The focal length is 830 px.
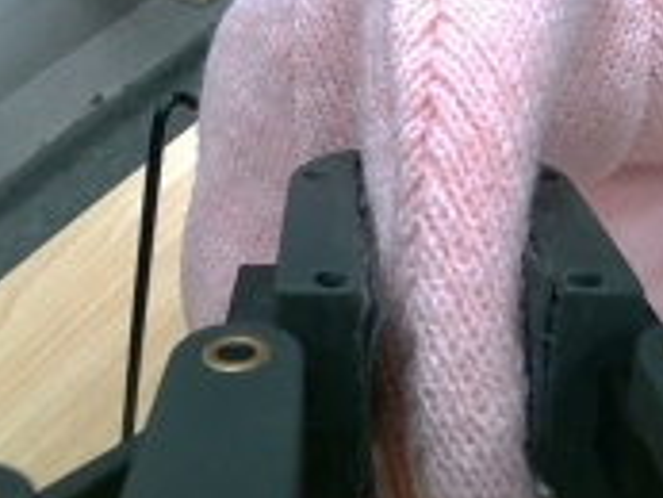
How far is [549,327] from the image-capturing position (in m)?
0.079

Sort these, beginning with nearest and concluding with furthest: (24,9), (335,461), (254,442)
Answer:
(254,442) → (335,461) → (24,9)

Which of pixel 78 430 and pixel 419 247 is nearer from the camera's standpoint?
pixel 419 247

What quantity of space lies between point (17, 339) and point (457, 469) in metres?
0.339

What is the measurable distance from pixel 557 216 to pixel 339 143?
0.036 metres

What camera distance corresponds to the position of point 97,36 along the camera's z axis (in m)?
1.642

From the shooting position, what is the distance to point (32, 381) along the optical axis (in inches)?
14.37

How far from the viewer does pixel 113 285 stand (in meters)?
0.394

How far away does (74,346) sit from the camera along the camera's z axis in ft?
1.227

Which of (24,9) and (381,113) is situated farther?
(24,9)

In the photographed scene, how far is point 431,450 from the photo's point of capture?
0.083 m

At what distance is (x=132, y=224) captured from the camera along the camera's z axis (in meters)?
0.419

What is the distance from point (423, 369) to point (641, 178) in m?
0.061

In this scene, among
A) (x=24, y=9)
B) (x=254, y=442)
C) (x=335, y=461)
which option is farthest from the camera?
(x=24, y=9)

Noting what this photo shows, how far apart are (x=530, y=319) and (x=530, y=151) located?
0.019 meters

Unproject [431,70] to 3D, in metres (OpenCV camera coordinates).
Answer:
(0.011, -0.019, 0.089)

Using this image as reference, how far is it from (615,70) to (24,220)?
1.323 m

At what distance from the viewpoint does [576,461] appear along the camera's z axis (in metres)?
0.081

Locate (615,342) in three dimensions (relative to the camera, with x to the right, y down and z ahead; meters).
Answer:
(0.026, 0.009, 0.077)

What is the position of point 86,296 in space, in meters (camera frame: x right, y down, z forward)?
(-0.114, 0.022, 0.392)

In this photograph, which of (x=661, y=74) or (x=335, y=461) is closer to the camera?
(x=335, y=461)

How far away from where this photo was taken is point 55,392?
0.359m

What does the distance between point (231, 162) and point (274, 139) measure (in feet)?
0.040
